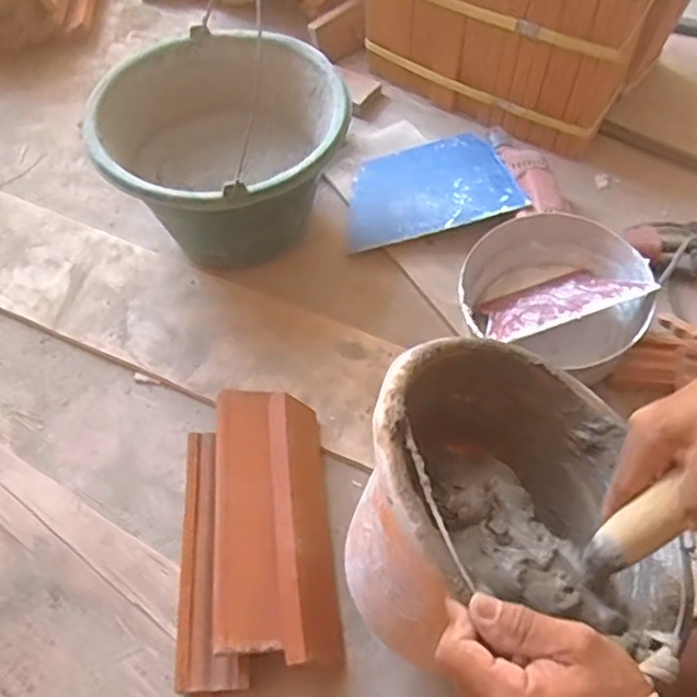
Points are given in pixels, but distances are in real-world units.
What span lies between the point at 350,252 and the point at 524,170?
230 mm

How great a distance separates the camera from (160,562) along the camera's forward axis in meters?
0.61

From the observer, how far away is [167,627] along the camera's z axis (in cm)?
58.4

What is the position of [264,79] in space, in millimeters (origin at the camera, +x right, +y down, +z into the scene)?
(-100, -320, 780)

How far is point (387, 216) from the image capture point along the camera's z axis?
80.8 centimetres

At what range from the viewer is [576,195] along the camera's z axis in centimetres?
85.0

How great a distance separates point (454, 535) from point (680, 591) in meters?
0.15

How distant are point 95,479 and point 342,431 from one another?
0.25m

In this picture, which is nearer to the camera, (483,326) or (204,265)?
(483,326)

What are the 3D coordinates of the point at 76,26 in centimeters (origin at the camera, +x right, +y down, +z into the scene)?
(-42.2, -49.8, 101.6)

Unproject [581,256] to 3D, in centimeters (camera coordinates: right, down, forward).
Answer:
(26.0, -10.2, 73.3)

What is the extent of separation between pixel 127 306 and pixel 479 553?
1.625 feet

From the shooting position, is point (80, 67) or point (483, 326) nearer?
point (483, 326)

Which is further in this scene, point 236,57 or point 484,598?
point 236,57

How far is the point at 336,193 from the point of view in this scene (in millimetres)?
845

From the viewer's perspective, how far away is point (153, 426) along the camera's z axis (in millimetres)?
691

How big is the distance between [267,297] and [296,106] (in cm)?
23.4

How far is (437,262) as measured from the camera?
78.0 centimetres

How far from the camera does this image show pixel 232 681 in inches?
21.46

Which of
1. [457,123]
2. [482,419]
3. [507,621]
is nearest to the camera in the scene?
[507,621]

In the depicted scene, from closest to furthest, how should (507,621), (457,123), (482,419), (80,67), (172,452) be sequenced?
(507,621) → (482,419) → (172,452) → (457,123) → (80,67)

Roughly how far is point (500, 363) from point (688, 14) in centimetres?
85.8

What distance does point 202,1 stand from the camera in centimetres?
106.4
